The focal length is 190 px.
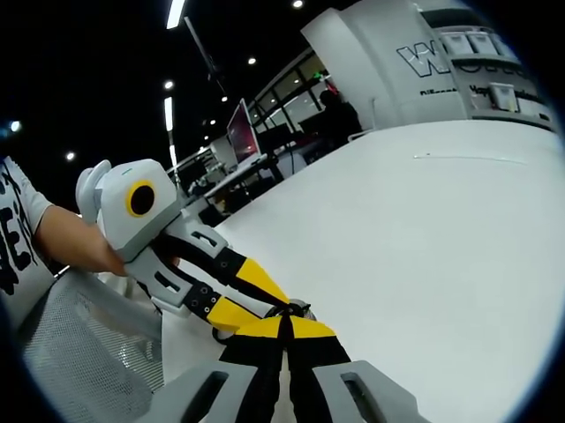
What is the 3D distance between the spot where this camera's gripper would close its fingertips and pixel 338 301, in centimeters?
4.4

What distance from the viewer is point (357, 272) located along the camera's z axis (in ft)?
0.523

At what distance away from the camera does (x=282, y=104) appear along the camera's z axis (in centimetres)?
333.7

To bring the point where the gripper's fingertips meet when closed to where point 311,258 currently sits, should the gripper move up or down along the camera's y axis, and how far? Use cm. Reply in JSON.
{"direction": "up", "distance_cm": 2.3}

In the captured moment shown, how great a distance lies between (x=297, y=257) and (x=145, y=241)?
0.552 feet

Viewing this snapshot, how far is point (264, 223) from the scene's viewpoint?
38.2 centimetres

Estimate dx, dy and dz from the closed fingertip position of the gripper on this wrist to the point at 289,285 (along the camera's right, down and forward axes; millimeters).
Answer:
(1, 2, 62)

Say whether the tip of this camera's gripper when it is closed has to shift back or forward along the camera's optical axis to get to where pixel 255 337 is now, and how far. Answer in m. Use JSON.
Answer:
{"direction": "back", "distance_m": 0.048}

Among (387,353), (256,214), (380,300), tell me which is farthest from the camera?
(256,214)

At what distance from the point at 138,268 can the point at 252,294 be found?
0.100 metres

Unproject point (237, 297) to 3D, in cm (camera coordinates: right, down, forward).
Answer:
(-5.7, 8.7, 20.7)

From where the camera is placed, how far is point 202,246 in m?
0.145

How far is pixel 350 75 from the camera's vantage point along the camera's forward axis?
1647 millimetres

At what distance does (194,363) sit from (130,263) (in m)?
0.117

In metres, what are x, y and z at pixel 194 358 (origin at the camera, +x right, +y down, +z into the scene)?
(-0.093, 0.138, 0.140)

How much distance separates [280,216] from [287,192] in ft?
0.502

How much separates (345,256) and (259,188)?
2.425m

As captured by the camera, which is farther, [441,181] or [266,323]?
[441,181]

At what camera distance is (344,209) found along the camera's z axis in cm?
27.5

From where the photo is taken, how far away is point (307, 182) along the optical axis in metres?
0.505

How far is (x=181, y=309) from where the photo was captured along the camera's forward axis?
11.0 centimetres

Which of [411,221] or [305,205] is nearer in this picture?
[411,221]

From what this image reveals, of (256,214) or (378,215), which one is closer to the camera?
(378,215)

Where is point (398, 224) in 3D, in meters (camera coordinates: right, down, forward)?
(0.130, -0.001, 0.184)

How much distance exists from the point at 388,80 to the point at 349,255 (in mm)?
2333

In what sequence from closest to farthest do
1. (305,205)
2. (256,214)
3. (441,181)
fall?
(441,181)
(305,205)
(256,214)

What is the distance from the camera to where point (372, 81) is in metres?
1.509
